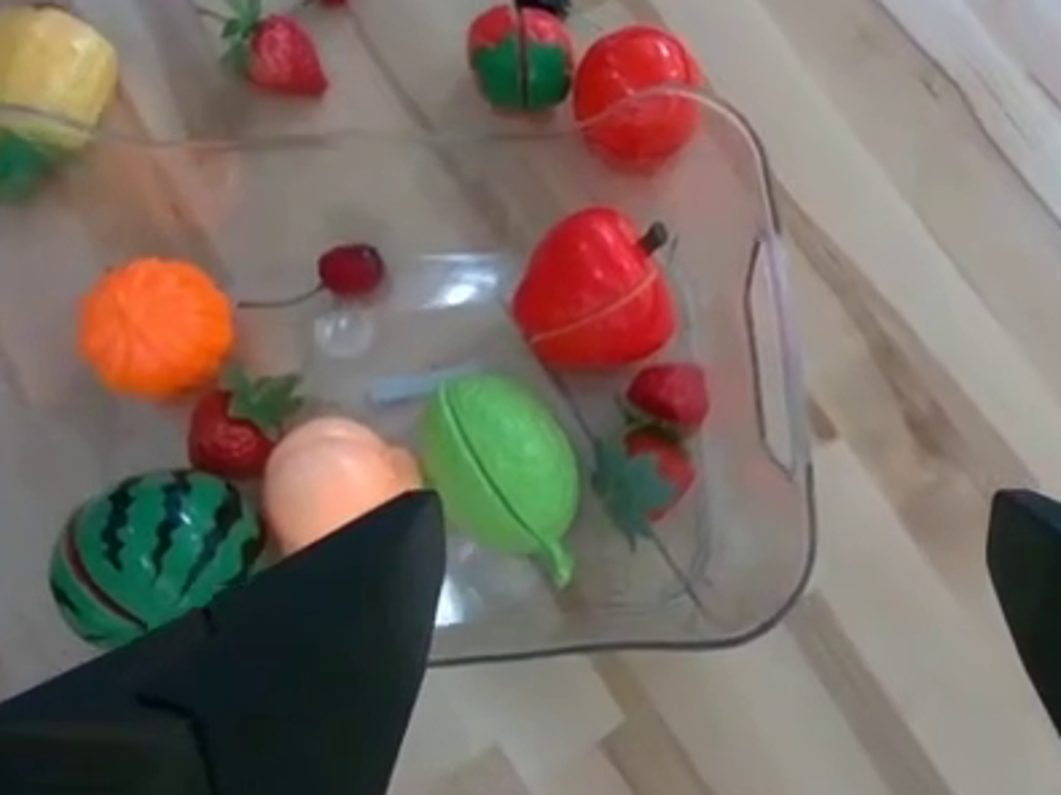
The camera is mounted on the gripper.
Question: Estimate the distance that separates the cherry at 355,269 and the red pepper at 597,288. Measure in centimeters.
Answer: Approximately 10.2 cm.

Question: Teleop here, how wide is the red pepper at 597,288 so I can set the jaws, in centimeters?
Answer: It's about 5.7 cm across.

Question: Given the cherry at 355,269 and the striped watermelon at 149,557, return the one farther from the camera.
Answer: The cherry, by depth.

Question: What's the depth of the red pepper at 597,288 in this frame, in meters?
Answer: 0.308 m from the camera.

